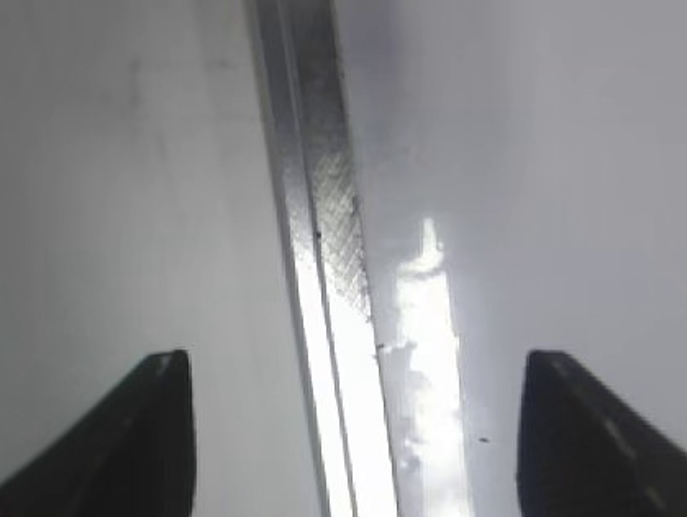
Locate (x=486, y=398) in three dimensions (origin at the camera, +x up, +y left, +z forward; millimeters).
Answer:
(-33, -34, 200)

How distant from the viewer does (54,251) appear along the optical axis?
184 millimetres

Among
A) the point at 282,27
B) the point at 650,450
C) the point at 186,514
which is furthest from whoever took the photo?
the point at 282,27

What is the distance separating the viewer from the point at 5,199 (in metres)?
0.180

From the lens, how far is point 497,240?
0.619 ft

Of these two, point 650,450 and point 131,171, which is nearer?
point 650,450

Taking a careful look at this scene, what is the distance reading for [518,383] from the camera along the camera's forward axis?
199 mm

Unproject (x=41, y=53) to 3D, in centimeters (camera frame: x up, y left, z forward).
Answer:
(4.5, 6.6, 17.2)

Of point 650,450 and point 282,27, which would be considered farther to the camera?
point 282,27

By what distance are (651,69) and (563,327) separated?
0.063 metres

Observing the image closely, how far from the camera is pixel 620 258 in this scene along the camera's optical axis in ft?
0.630

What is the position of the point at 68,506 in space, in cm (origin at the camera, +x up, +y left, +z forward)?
(-2.4, 2.7, 8.0)

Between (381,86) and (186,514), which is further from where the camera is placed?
(381,86)

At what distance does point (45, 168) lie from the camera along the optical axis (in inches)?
7.04

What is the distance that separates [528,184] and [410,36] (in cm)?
4.3

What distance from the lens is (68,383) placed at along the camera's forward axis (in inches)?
7.62

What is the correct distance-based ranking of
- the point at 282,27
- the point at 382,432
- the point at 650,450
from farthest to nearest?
the point at 382,432 → the point at 282,27 → the point at 650,450

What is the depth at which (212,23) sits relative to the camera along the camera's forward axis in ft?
0.566

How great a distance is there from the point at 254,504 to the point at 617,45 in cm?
13.9

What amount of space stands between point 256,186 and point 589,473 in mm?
109

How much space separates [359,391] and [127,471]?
109mm

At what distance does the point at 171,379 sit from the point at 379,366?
9.4 cm

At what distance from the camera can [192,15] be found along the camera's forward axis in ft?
0.564
